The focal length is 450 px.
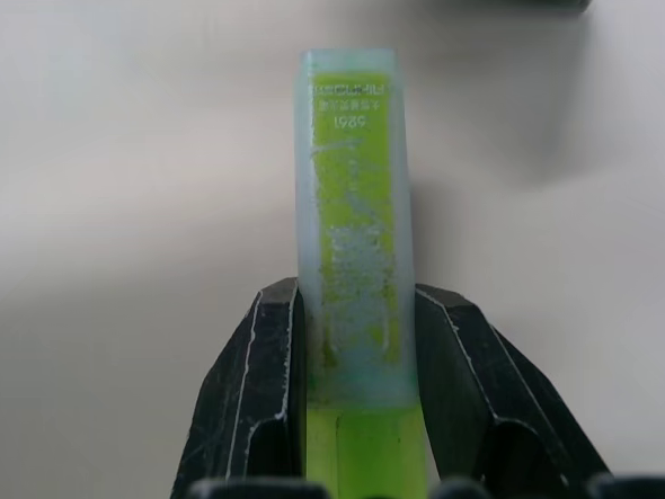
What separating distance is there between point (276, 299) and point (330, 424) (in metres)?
0.027

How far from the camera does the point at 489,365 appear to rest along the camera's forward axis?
0.215 ft

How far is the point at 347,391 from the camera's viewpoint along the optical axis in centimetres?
8.4

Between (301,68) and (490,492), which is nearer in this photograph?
(490,492)

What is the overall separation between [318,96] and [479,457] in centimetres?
7.2

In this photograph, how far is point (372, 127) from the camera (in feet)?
0.305

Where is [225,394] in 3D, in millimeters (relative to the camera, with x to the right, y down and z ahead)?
(-15, 20, 62)

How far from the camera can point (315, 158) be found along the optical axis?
9.1 cm

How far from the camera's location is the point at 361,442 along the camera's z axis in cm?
8.6

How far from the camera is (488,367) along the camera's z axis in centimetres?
6.5

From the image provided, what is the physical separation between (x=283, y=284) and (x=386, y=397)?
29mm

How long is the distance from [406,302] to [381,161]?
2.9 centimetres

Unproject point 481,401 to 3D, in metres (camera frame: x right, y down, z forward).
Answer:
(0.021, 0.021, 0.062)

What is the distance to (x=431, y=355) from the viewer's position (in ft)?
0.258

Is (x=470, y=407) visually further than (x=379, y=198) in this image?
No

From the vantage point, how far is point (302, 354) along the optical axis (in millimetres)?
76

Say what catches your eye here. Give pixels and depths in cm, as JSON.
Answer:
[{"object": "highlighter", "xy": [353, 258], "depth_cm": 8.7}]
